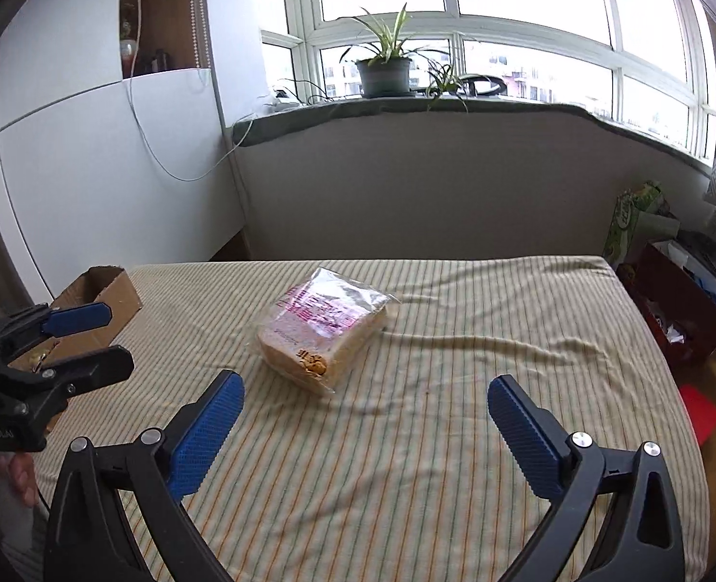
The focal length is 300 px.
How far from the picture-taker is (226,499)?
15.3cm

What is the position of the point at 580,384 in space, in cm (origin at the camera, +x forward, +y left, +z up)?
(18.7, -18.5, -7.8)

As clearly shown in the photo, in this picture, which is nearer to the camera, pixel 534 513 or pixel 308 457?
pixel 534 513

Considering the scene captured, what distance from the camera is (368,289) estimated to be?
0.904 feet

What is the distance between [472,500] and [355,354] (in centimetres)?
15.4

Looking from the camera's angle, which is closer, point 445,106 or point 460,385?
point 460,385

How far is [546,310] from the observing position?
25.8cm

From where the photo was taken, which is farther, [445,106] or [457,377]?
[445,106]

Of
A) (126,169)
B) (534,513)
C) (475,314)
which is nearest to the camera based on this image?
(534,513)

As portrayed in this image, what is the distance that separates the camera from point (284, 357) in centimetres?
21.8

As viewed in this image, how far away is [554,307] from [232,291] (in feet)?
1.231

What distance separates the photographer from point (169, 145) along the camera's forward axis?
20.71 inches

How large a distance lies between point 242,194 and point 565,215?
3.020 feet

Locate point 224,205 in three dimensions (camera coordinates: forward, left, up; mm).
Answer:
(770, 384, 245)

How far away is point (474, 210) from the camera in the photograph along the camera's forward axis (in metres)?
0.681

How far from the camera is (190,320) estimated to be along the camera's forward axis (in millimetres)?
315

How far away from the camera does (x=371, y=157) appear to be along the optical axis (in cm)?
66.5

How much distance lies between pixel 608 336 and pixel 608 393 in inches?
2.67

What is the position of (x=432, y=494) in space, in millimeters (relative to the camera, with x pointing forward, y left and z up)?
(149, -46, -126)

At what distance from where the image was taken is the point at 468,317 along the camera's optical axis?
0.885 ft

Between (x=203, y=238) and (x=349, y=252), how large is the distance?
0.412 meters

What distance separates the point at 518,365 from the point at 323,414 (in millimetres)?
163

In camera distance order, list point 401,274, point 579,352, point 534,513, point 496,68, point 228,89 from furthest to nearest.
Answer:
1. point 496,68
2. point 228,89
3. point 401,274
4. point 579,352
5. point 534,513
